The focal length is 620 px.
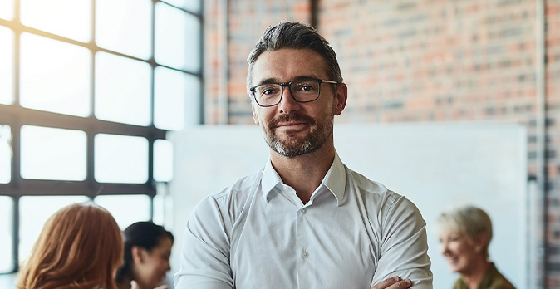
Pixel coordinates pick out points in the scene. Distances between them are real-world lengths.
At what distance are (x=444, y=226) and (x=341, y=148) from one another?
29.5 inches

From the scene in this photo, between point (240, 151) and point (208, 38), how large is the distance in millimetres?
1378

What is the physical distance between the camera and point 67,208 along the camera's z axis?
104 inches

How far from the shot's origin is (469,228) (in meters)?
3.37

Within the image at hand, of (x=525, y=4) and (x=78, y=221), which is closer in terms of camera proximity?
(x=78, y=221)

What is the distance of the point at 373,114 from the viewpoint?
178 inches

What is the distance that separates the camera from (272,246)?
69.9 inches

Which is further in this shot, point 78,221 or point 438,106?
point 438,106

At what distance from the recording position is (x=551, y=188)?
155 inches

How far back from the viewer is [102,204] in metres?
4.12

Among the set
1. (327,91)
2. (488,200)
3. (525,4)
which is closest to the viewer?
(327,91)

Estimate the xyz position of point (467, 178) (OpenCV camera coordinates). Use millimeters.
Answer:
(1040, 191, 3449)

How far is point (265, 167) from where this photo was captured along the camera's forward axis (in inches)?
74.3

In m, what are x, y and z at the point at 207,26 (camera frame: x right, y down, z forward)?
(-0.57, -0.93, 4.94)

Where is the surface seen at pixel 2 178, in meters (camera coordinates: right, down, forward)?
(-1.52, 0.18, 3.44)

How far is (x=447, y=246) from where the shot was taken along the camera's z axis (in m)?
3.36

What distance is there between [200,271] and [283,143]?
42 centimetres

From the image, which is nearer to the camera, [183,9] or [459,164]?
[459,164]

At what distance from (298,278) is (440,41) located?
9.84 feet

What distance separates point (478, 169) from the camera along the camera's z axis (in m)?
3.42

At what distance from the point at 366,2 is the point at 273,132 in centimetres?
307

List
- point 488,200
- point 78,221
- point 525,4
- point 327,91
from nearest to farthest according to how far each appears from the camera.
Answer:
point 327,91
point 78,221
point 488,200
point 525,4

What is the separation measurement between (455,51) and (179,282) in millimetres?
3108
